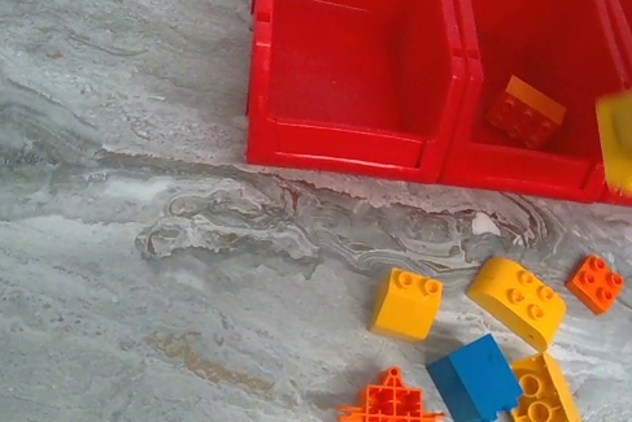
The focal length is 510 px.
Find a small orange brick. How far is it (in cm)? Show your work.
Location: (596, 285)
Edge pixels: (578, 269), (614, 300)
Size in pixels = √((614 - 578)² + (300 - 269)²) = 48 px
Real size ≈ 3.2 cm
Distance from the camera = focal length × real size / size in pixels = 510 × 3.2 / 48 = 34.0 cm
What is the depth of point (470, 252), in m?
0.346
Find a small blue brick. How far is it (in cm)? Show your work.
Location: (475, 381)
Edge pixels: (459, 350), (495, 419)
Size in pixels = √((495 - 459)² + (419 - 350)²) = 78 px
Real size ≈ 4.1 cm
Distance from the camera = focal length × real size / size in pixels = 510 × 4.1 / 78 = 26.8 cm
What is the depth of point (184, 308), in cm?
28.2
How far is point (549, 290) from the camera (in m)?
0.326
